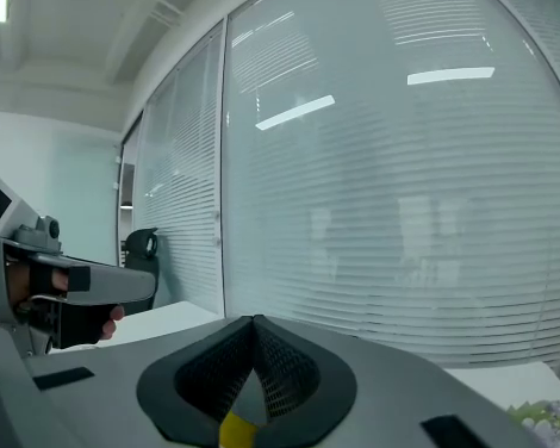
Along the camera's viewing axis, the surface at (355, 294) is 377 mm out.
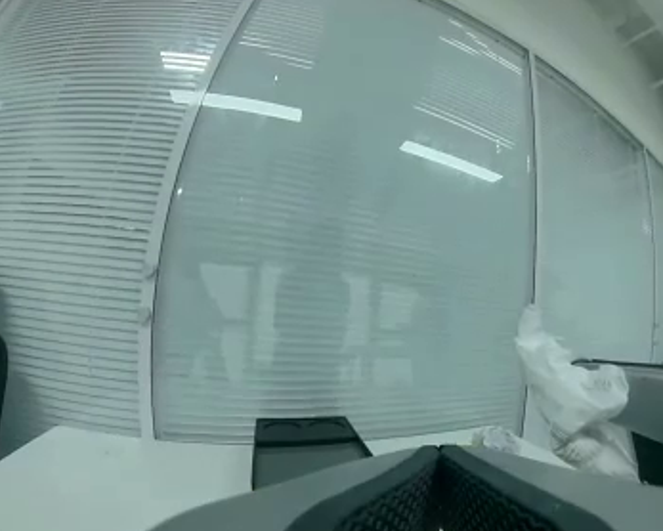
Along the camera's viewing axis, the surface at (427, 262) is 738 mm out.
